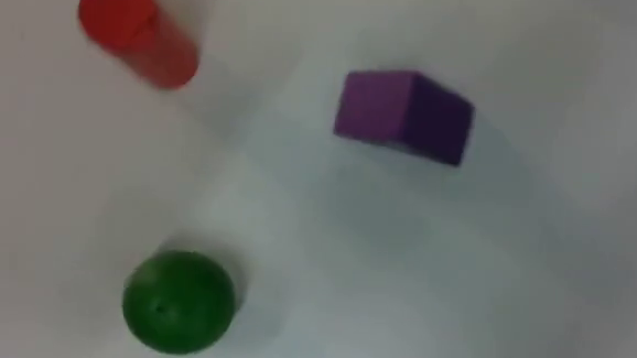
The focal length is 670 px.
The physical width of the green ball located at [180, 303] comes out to 43 mm.
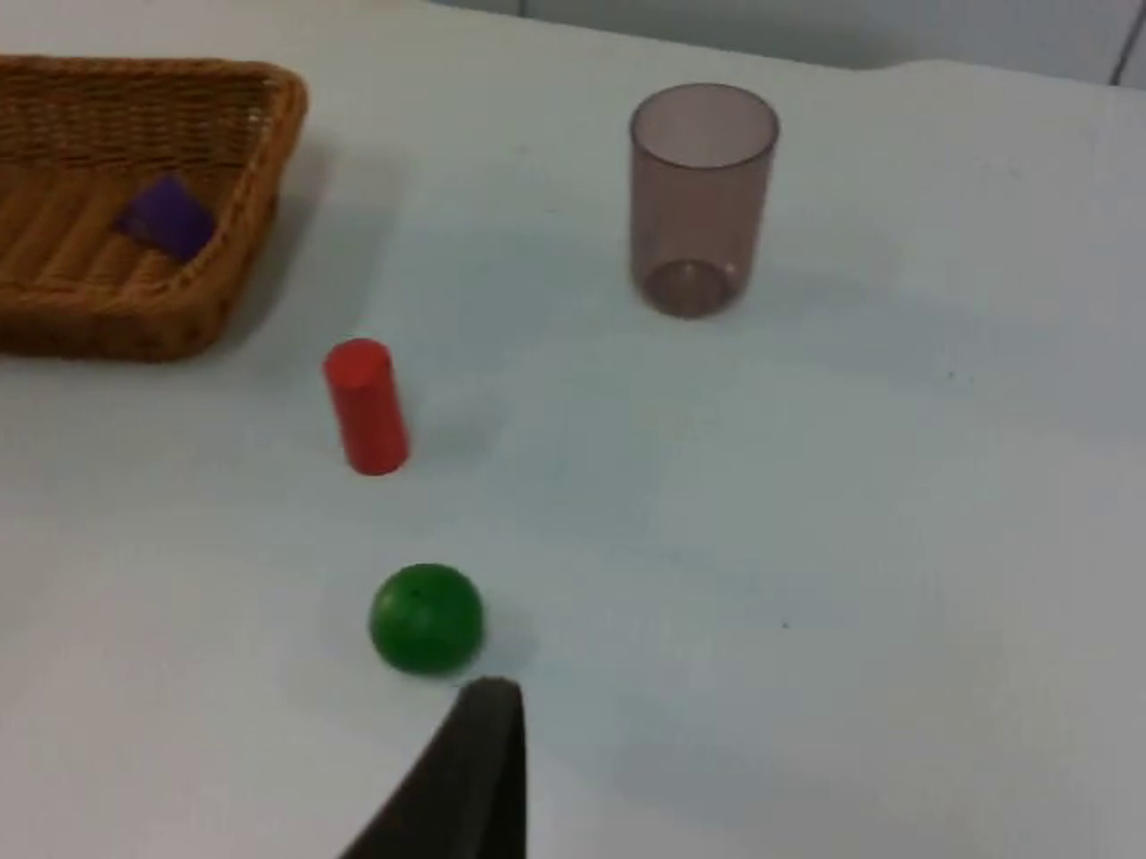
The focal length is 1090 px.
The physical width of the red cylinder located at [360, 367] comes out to 26 mm.
